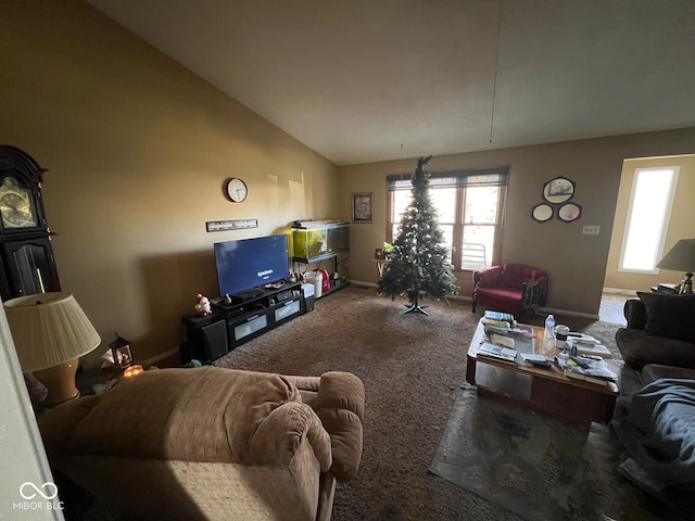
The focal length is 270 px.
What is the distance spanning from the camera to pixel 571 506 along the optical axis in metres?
1.34

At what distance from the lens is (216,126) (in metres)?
3.02

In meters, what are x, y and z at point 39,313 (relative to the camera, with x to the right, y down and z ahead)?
(-1.23, 0.21, 1.07)

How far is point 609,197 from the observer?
3.34 m

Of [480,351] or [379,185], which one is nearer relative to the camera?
[480,351]

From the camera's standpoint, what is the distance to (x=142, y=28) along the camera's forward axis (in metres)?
2.27

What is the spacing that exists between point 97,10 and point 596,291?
19.5 feet

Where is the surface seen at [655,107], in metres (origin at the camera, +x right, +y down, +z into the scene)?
(3.05, -1.51, 2.66)

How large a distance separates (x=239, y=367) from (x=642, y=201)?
20.2ft

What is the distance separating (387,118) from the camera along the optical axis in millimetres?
3334

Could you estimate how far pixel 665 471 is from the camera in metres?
1.28

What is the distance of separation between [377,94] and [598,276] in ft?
11.9

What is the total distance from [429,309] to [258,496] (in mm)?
3603

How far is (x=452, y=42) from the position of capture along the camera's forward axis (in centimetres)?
215

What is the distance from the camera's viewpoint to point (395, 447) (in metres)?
1.70

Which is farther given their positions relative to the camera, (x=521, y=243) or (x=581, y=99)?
(x=521, y=243)

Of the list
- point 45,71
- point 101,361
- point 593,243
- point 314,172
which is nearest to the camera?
point 45,71

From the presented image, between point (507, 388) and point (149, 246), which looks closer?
point (507, 388)

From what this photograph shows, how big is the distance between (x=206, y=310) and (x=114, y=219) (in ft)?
3.72

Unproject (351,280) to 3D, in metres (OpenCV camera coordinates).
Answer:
(0.08, 0.41, 5.46)

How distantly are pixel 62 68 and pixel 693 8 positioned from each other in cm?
435

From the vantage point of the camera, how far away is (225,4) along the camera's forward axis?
199 centimetres

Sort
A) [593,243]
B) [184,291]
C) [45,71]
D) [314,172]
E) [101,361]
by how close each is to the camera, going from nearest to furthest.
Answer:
[45,71] → [101,361] → [184,291] → [593,243] → [314,172]
